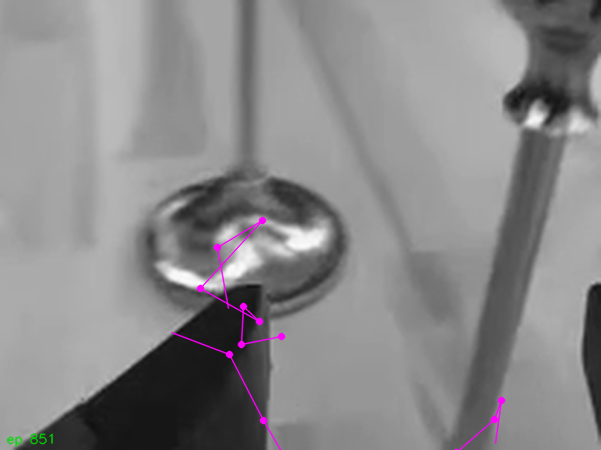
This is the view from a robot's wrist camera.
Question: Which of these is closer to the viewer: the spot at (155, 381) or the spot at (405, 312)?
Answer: spot at (155, 381)

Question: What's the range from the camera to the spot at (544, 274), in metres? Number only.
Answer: 0.316

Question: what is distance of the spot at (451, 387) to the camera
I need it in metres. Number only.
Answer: 0.276

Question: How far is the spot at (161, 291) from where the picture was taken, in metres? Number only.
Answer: 0.304

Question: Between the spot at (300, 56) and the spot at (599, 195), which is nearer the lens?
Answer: spot at (599, 195)

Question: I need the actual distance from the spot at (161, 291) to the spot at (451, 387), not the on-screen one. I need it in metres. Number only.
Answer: 0.096

